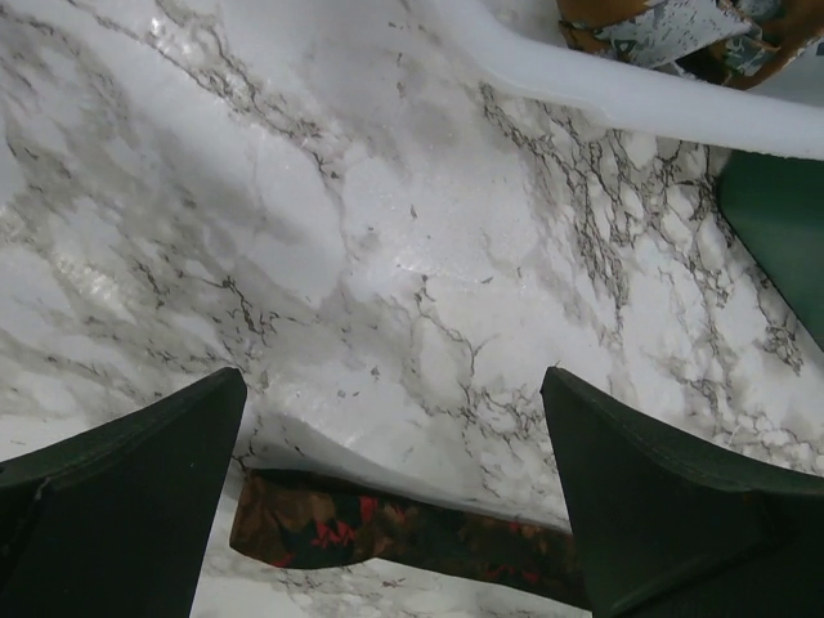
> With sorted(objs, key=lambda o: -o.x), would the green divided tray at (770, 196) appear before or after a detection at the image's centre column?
before
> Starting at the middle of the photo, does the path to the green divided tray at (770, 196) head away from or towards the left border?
away from
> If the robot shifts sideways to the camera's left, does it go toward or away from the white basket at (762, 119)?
away from
